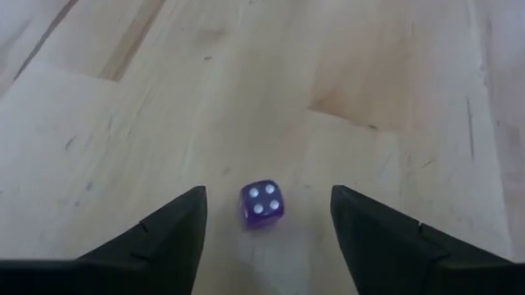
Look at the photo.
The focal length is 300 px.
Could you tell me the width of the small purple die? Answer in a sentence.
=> Measured across, the small purple die comes to 0.6in.
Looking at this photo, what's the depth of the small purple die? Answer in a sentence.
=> From the viewpoint of this photo, the small purple die is 4.3in away.
